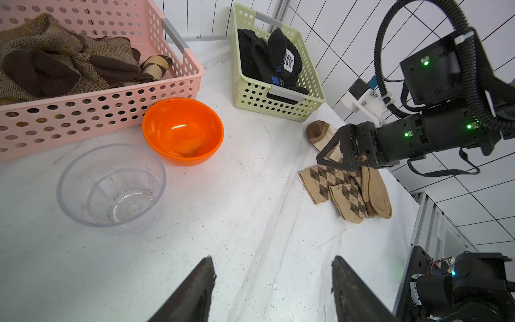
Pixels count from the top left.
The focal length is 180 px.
In a selfie-style mirrored version of this photo, is the pink basket at (74, 121) on the right side?
yes
Suppose I mirror this picture across its horizontal axis. Would the pink basket at (74, 121) then appear on the right or left?
left
